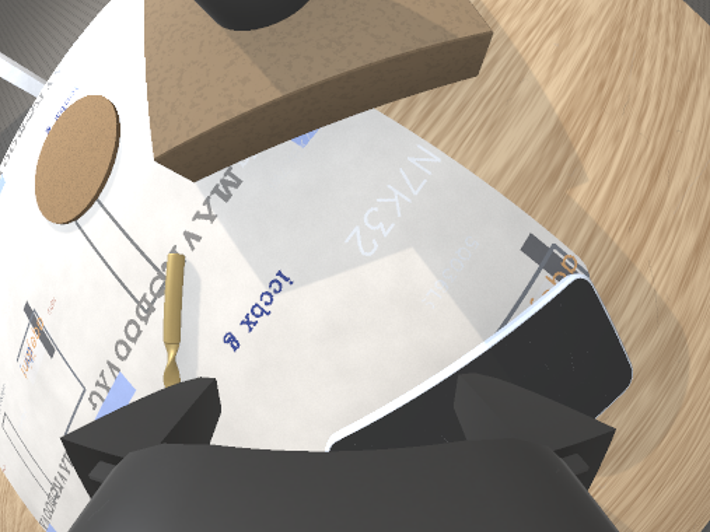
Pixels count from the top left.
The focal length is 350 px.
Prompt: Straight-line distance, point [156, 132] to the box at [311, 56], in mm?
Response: Roughly 74 millimetres in a straight line.

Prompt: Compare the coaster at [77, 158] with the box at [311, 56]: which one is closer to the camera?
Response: The box, by the look of it.

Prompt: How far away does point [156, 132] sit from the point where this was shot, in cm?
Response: 12.5 centimetres from the camera.

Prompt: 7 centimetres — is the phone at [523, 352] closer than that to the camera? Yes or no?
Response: no

